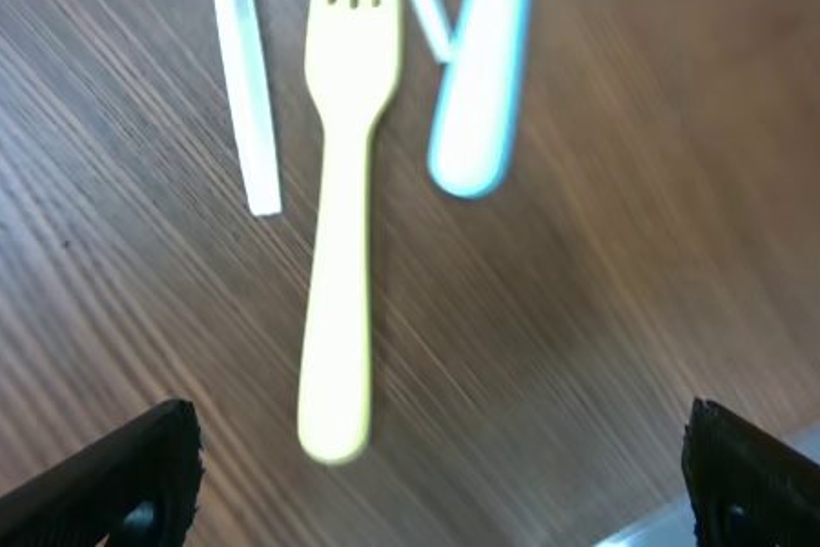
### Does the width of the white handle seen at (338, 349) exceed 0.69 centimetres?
Yes.

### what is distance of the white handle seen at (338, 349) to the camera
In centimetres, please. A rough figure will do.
18 centimetres.

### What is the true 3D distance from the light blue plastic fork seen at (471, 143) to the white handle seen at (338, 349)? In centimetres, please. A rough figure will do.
7 centimetres.

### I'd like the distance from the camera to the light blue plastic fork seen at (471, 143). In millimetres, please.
175 millimetres.

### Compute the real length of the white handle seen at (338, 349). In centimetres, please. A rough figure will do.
10 centimetres.

